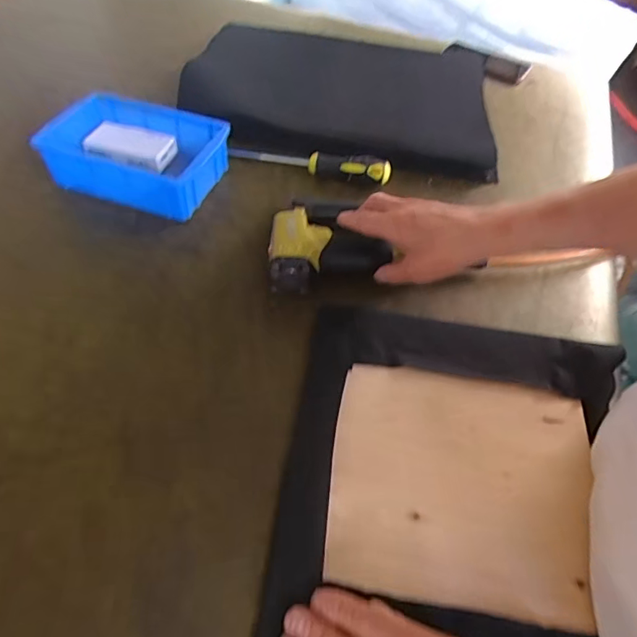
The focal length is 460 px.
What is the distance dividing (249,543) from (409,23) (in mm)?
2118

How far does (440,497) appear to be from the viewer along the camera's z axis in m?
0.385

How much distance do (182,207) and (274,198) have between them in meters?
0.123

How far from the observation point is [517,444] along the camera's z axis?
1.350ft

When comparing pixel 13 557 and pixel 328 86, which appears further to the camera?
pixel 328 86

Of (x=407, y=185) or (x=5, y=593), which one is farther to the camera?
(x=407, y=185)

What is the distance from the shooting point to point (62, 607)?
1.061 feet

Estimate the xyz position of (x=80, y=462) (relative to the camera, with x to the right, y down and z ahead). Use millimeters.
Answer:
(-195, 118, 381)

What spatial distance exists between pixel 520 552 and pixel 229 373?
0.288 m

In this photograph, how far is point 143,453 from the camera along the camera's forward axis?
15.43 inches

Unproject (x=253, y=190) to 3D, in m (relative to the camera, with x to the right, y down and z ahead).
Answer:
(-0.085, -0.167, 0.606)

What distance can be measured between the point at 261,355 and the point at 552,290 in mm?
353

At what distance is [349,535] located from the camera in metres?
0.364

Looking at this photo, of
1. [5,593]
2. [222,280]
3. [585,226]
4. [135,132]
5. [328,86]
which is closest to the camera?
[5,593]

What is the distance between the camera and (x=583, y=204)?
0.389 meters

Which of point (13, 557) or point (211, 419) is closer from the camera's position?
point (13, 557)

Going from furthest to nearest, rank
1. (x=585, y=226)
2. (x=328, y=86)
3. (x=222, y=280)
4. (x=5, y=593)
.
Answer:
(x=328, y=86) > (x=222, y=280) > (x=585, y=226) > (x=5, y=593)

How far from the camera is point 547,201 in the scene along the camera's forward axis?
39.8 cm

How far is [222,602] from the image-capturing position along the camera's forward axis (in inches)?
13.42

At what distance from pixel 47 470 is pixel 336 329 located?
28.2 cm

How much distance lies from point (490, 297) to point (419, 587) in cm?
31.7

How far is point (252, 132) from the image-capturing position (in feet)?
2.061

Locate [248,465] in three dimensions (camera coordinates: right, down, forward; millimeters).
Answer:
(-60, 127, 400)
